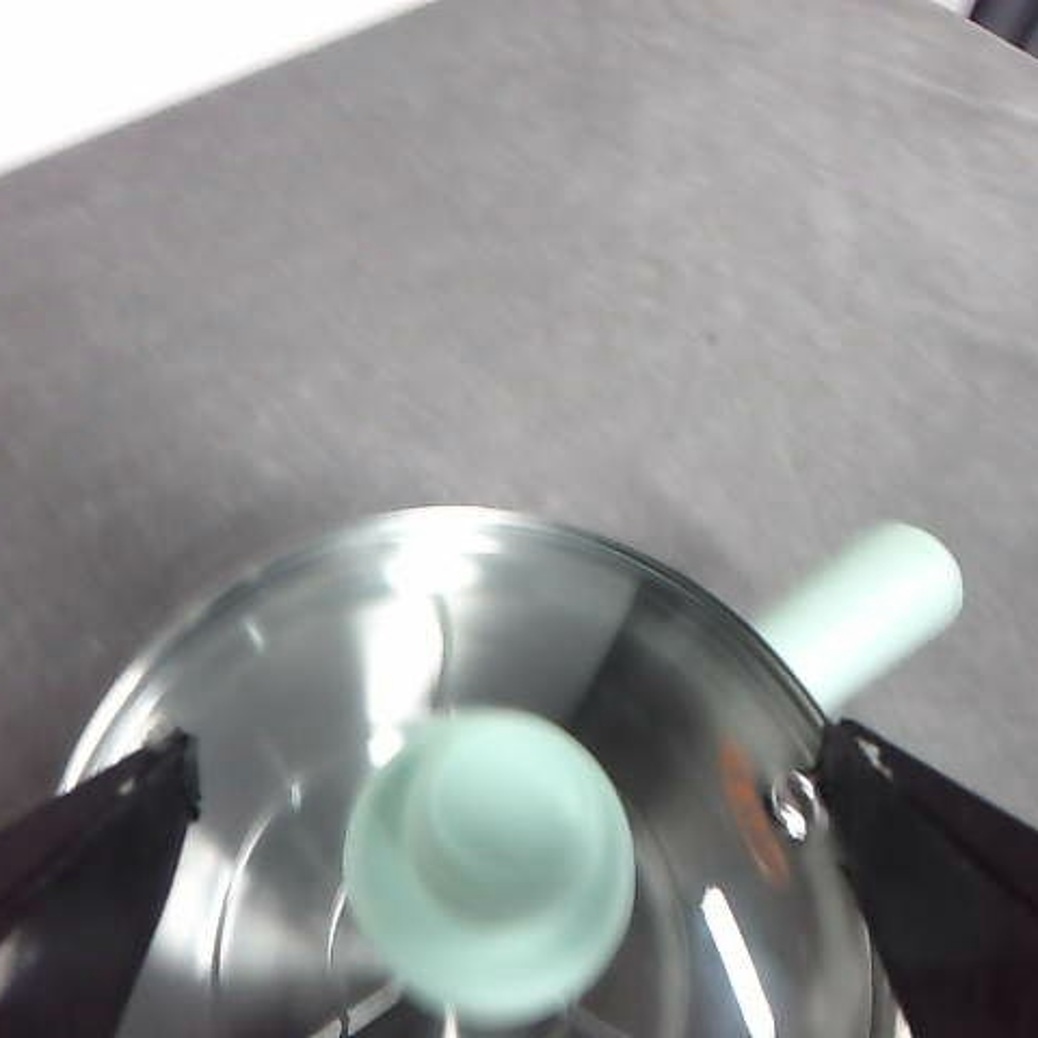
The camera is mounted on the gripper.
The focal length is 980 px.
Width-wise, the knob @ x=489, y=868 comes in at 4.8 centimeters.
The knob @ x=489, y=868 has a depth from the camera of 14.6 centimeters.
